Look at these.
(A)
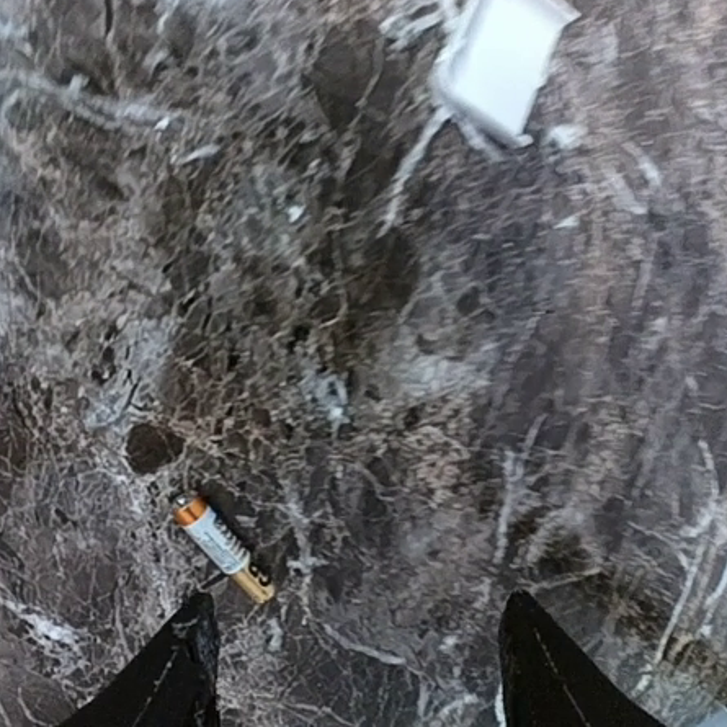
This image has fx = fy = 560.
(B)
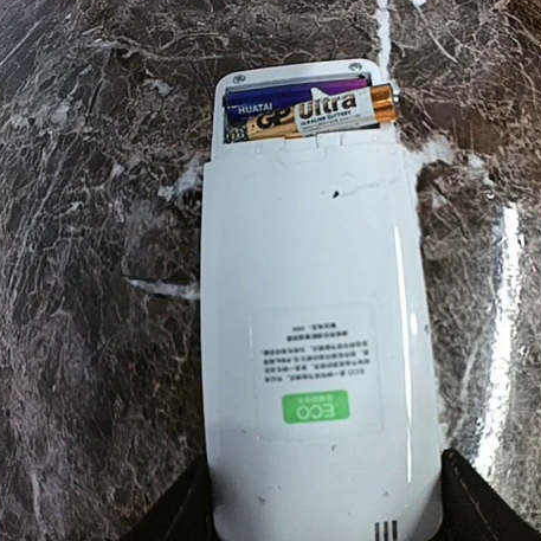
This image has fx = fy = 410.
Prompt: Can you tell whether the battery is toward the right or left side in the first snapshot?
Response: left

